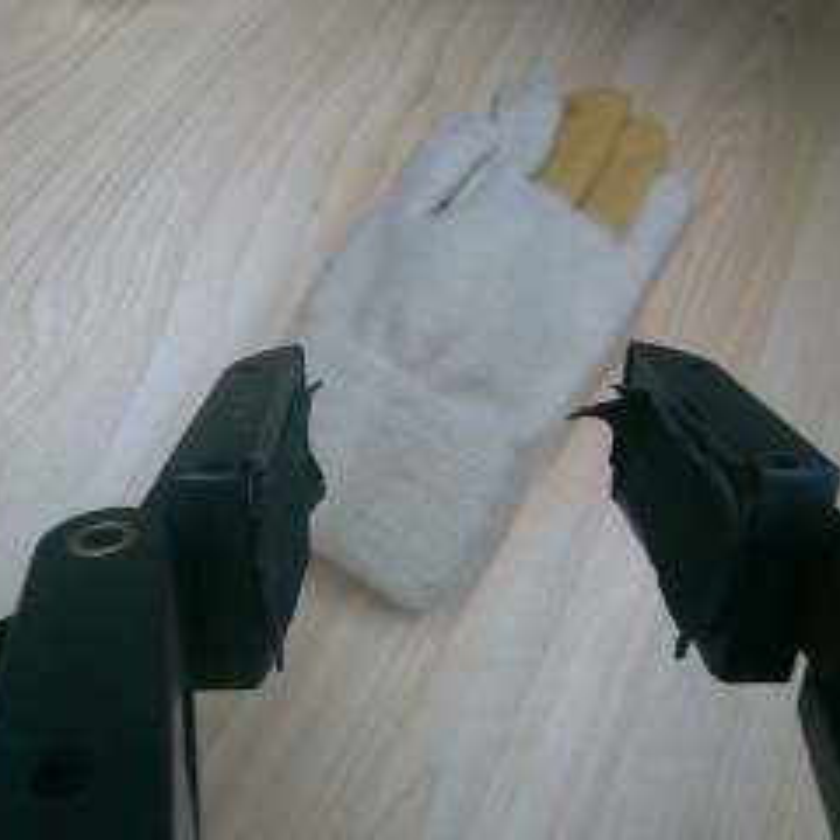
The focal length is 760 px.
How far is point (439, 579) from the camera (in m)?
0.198
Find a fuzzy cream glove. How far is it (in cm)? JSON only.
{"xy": [470, 306], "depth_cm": 23.5}
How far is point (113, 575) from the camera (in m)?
0.070
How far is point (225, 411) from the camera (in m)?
0.092
